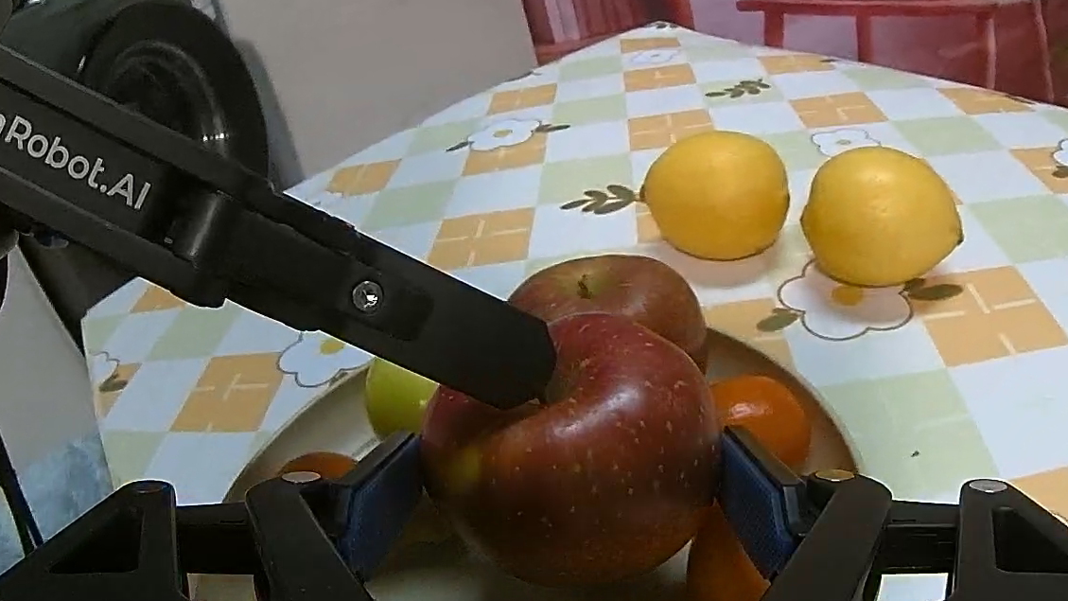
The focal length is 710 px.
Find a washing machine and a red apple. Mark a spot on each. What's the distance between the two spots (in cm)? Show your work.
Washing machine: at (157, 42), depth ≈ 97.5 cm
Red apple: at (583, 458), depth ≈ 11.9 cm
Offset in the image plane ≈ 79.7 cm
Depth offset = 97.5 − 11.9 = 85.6 cm
Distance = √(offset in the image plane² + depth offset²) = √(79.7² + 85.6²) = 117.0 cm
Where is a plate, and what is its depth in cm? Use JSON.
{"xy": [829, 420], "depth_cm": 18.4}
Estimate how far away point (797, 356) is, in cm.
25.0
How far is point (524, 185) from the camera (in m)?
0.418
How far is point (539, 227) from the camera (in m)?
0.372
